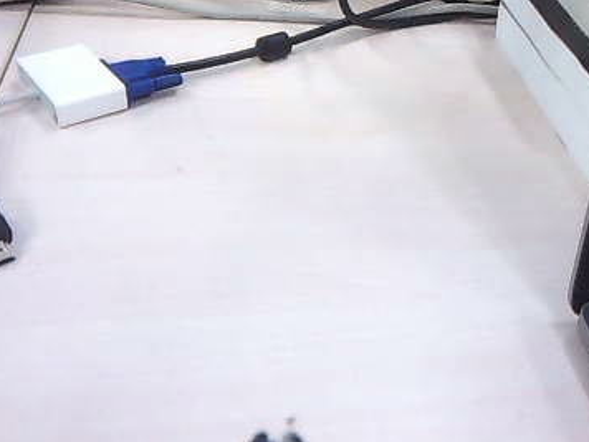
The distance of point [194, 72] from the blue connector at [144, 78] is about 4.5 cm.
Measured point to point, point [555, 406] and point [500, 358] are 2.7 cm apart.
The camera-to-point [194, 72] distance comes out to 45.6 cm.
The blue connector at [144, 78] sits 41.9 cm from the camera.
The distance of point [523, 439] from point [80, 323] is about 16.9 cm.
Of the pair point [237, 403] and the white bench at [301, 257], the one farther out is the white bench at [301, 257].
